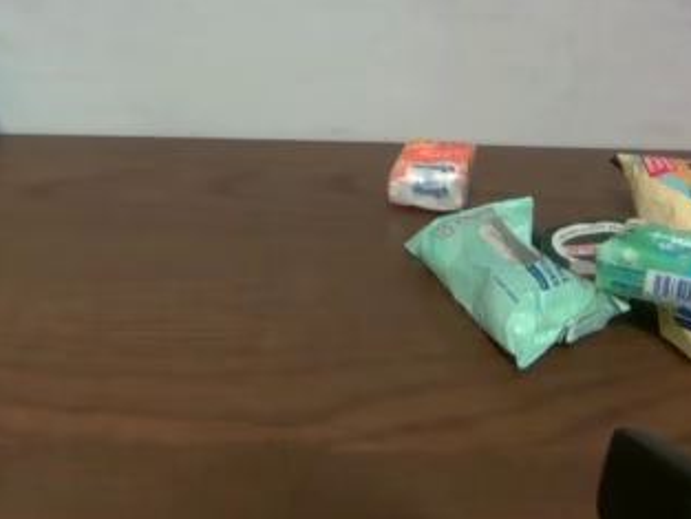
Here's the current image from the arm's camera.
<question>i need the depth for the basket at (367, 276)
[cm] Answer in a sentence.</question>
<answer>This photo doesn't show any basket.</answer>
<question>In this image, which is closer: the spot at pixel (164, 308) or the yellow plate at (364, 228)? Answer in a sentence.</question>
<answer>I can't find the yellow plate in this picture.</answer>
<question>Where in the image do you see a teal pack, and how far from the camera (in cm)?</question>
<answer>(667, 270), 38.1 cm</answer>
<question>At which pixel can you see an orange packet, and how far away, in cm?</question>
<answer>(433, 175), 51.9 cm</answer>
<question>In three-dimensional space, how far apart are the spot at pixel (54, 343) and the spot at pixel (327, 467)? [cm] Tell me briefly.</question>
<answer>Straight line: 15.7 cm.</answer>
<question>How far away from the viewer does the spot at pixel (559, 16) sit? [cm] Tell me briefly.</question>
<answer>Close to 59.8 cm.</answer>
